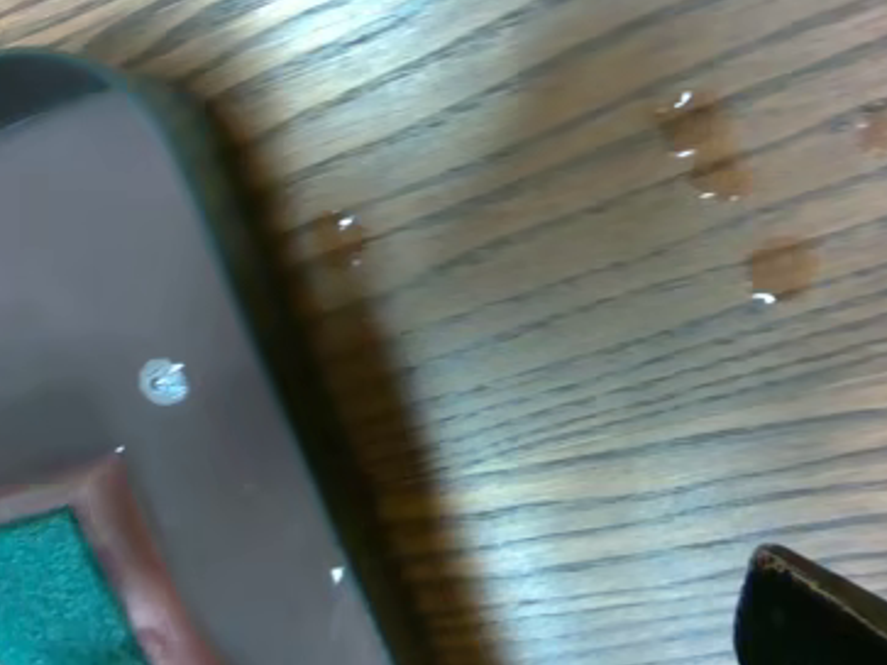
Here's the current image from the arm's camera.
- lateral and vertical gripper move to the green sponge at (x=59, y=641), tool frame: Left 0.071 metres; down 0.083 metres.
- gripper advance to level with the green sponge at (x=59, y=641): 0.065 metres.
